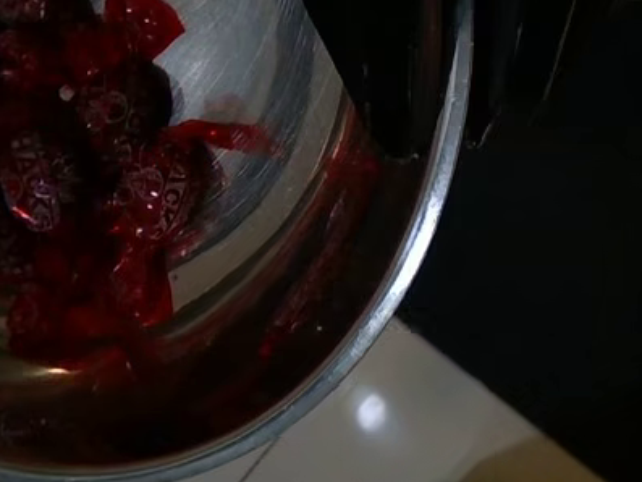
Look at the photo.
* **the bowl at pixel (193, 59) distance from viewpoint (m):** 0.15
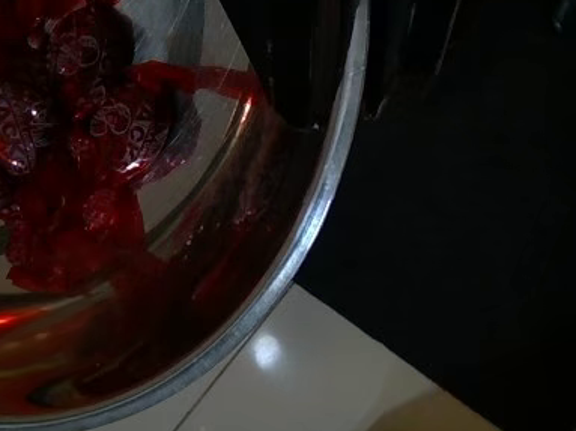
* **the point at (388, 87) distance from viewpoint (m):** 0.08
